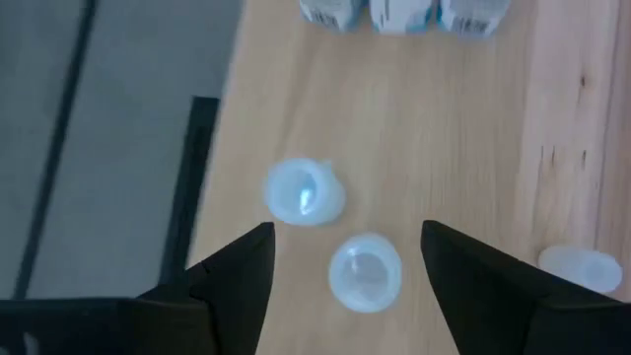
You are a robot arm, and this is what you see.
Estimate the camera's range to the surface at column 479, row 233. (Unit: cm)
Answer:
18.3
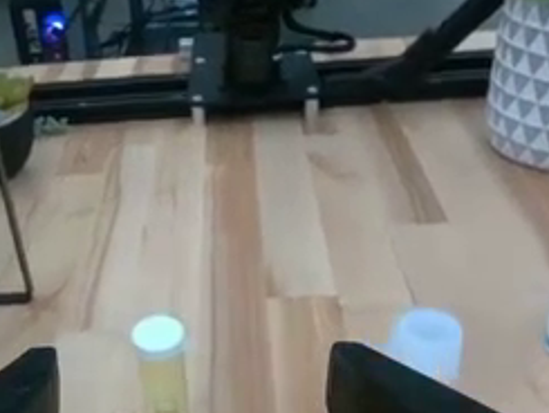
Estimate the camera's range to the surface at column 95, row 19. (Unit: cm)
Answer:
246.9
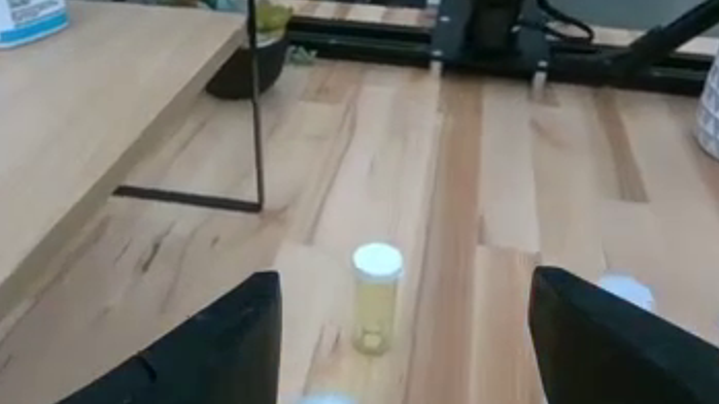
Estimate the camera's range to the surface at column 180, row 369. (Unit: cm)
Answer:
7.0
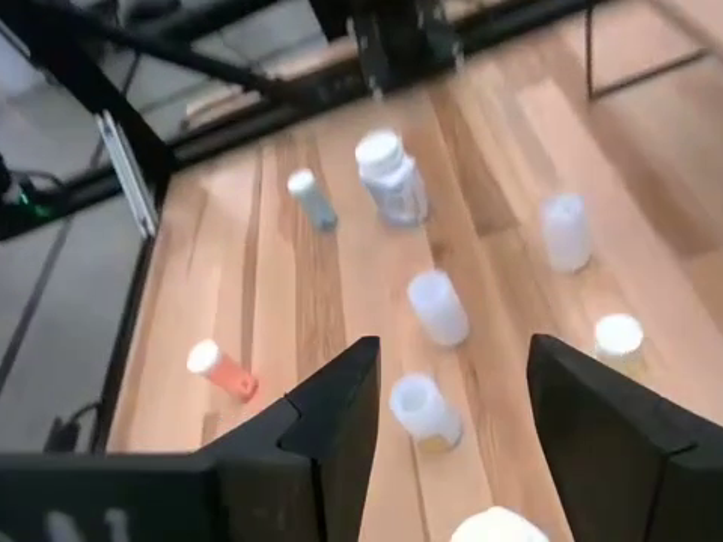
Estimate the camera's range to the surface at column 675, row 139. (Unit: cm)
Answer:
40.3
